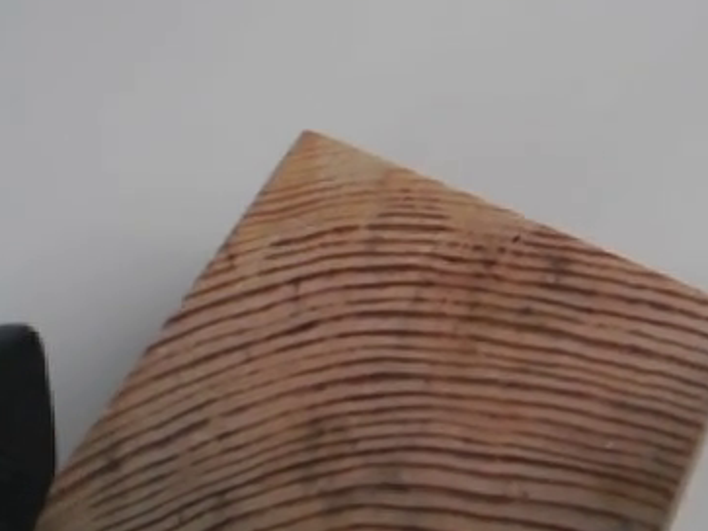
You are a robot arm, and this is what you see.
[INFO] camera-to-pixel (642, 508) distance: 5.0in
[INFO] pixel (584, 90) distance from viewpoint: 9.6in
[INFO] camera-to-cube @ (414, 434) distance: 5.4in
